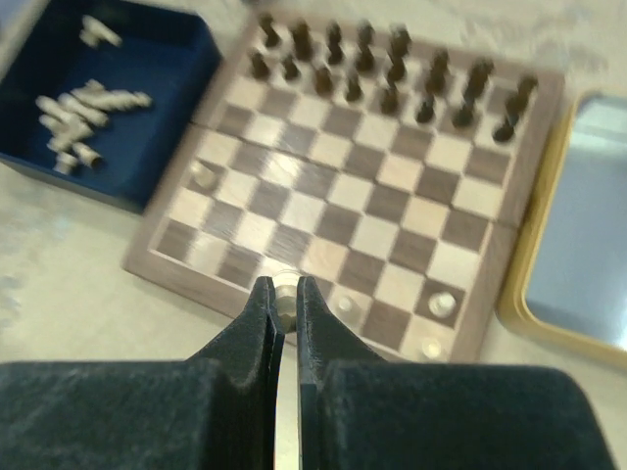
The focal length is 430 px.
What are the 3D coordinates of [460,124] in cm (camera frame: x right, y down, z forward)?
(11.9, -8.9, 35.0)

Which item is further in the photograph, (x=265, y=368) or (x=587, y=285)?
(x=587, y=285)

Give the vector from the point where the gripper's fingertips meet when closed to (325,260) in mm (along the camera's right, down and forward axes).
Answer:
(18, 3, 185)

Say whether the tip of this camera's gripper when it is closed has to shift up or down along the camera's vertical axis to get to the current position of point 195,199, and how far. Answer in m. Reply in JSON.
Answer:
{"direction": "up", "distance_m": 0.048}

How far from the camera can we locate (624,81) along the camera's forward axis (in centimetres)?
37.7

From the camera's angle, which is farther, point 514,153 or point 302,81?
point 302,81

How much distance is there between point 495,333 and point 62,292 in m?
0.37

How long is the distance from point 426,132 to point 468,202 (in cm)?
6.8

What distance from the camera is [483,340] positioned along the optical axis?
0.30 meters

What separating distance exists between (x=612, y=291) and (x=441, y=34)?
0.27 m

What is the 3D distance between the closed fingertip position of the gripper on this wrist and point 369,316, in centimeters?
18.2

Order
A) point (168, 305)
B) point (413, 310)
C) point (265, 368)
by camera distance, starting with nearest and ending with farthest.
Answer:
point (265, 368) < point (413, 310) < point (168, 305)

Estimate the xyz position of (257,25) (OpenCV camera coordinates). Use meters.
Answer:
(-0.054, -0.200, 0.407)

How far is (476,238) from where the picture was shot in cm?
32.5

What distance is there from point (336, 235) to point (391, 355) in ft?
0.33

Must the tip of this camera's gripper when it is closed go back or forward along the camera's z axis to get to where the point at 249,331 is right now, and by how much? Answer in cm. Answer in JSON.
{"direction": "back", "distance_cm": 5.6}

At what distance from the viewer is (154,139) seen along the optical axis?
0.35 metres

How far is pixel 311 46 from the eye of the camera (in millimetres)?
381

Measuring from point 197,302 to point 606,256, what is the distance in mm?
320

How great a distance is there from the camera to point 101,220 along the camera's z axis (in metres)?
0.40

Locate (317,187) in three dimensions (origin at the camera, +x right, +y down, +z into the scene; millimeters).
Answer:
(3, -39, 352)

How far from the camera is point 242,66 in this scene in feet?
1.30

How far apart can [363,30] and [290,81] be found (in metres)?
0.08

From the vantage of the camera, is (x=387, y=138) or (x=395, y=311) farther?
(x=387, y=138)

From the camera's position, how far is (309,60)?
15.30 inches

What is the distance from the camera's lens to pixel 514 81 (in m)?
0.36

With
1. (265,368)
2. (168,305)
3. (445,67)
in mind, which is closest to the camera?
(265,368)
